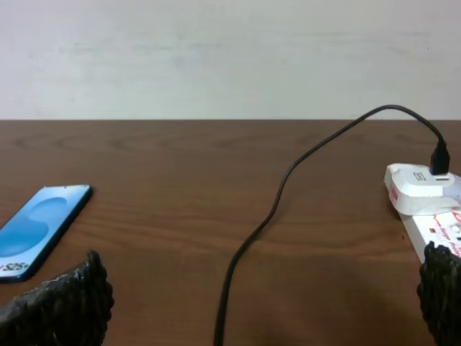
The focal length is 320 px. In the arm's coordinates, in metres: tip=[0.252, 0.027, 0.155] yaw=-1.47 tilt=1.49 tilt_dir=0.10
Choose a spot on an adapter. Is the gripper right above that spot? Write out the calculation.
Adapter: at (421, 186)
Going straight down, the gripper lands: below the image
Gap right in the image: about 0.157 m
Gap up in the image: about 0.199 m
Image right, in the arm's axes = (cos(yaw), sin(yaw)) = (cos(-1.47), sin(-1.47)) = (0.101, -0.995)
Image up, in the arm's axes = (-sin(yaw), cos(yaw)) = (0.995, 0.101)
Move = gap right * image right + gap up * image up = 0.157 * (0.101, -0.995) + 0.199 * (0.995, 0.101) = (0.214, -0.136) m
New position = tip + move = (0.252, 0.027) + (0.214, -0.136) = (0.466, -0.109) m
Distance to move = sqrt(0.214^2 + (-0.136)^2) = 0.254 m
Lined up (within 0.02 m)? 0.254 >= 0.02, so no
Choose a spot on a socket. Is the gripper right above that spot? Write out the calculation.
Socket: at (455, 229)
Going straight down, the gripper lands: below the image
Gap right in the image: about 0.182 m
Gap up in the image: about 0.168 m
Image right, in the arm's axes = (cos(yaw), sin(yaw)) = (cos(-1.47), sin(-1.47)) = (0.101, -0.995)
Image up, in the arm's axes = (-sin(yaw), cos(yaw)) = (0.995, 0.101)
Move = gap right * image right + gap up * image up = 0.182 * (0.101, -0.995) + 0.168 * (0.995, 0.101) = (0.186, -0.164) m
New position = tip + move = (0.252, 0.027) + (0.186, -0.164) = (0.438, -0.137) m
Distance to move = sqrt(0.186^2 + (-0.164)^2) = 0.248 m
Lined up (within 0.02 m)? 0.248 >= 0.02, so no
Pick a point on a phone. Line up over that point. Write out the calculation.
Phone: at (23, 234)
Going straight down, the gripper lands: below the image
Gap right in the image: about -0.272 m
Gap up in the image: about 0.202 m
Image right, in the arm's axes = (cos(yaw), sin(yaw)) = (cos(-1.47), sin(-1.47)) = (0.101, -0.995)
Image up, in the arm's axes = (-sin(yaw), cos(yaw)) = (0.995, 0.101)
Move = gap right * image right + gap up * image up = -0.272 * (0.101, -0.995) + 0.202 * (0.995, 0.101) = (0.174, 0.291) m
New position = tip + move = (0.252, 0.027) + (0.174, 0.291) = (0.426, 0.318) m
Distance to move = sqrt(0.174^2 + 0.291^2) = 0.339 m
Lined up before the move (within 0.02 m)? 0.339 >= 0.02, so no
